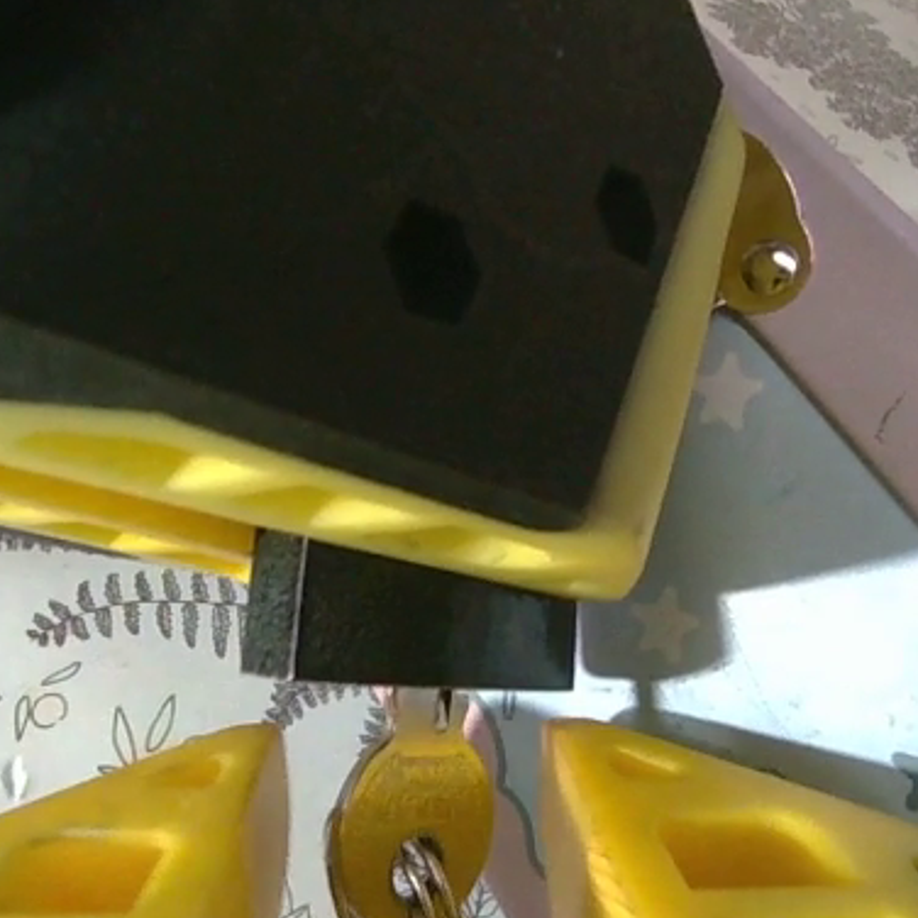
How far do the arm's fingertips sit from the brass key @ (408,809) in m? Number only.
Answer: 0.004
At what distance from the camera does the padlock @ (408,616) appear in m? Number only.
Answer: 0.075
